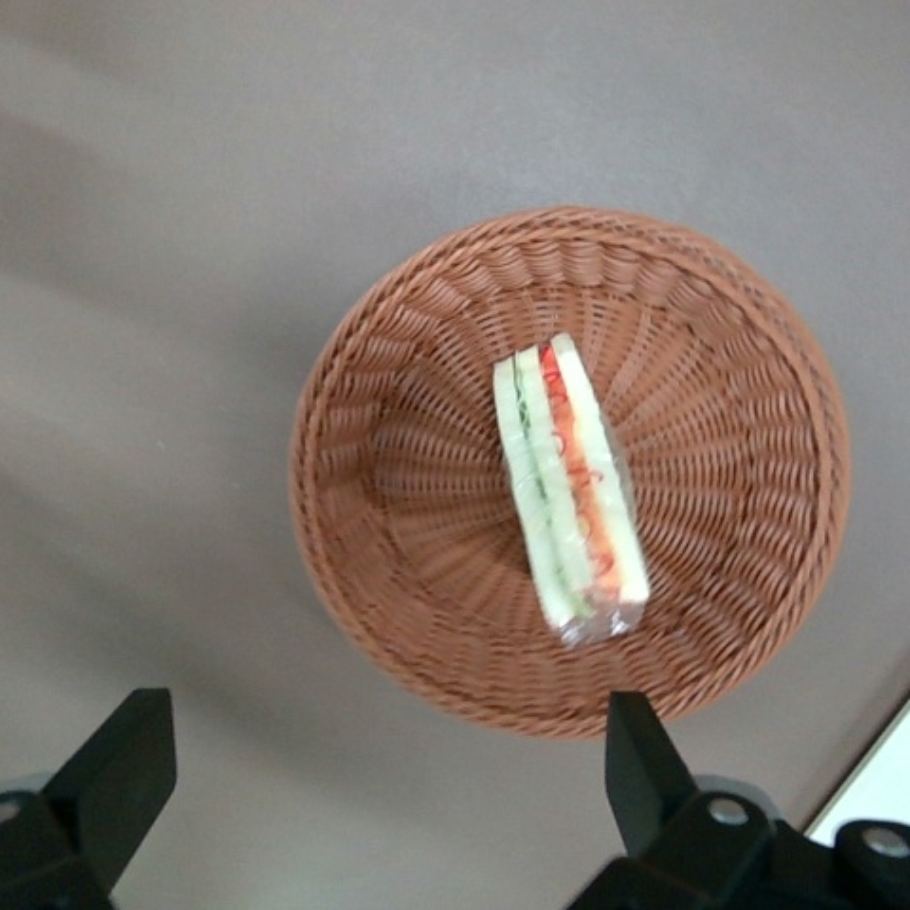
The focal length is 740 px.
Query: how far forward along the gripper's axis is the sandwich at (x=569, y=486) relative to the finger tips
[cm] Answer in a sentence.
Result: The forward offset of the sandwich at (x=569, y=486) from the gripper's fingertips along the gripper's pointing direction is 19.1 cm.
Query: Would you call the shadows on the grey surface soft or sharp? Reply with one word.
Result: Soft
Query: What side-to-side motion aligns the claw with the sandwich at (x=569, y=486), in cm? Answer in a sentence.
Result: With respect to the gripper tips, the lateral displacement of the sandwich at (x=569, y=486) is 7.0 cm right.
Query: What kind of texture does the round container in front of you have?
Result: It has a woven, wicker-like texture with strands radiating out from the centre.
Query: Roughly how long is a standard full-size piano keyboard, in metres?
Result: About 1.2 metres
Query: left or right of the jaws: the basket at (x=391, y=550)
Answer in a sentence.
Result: To line up with the basket at (x=391, y=550), the gripper must shift left.
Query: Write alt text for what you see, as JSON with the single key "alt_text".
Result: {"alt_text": "A plastic-wrapped sandwich in a round brown wicker basket on a grey surface, with black gripper fingers at the bottom edge."}
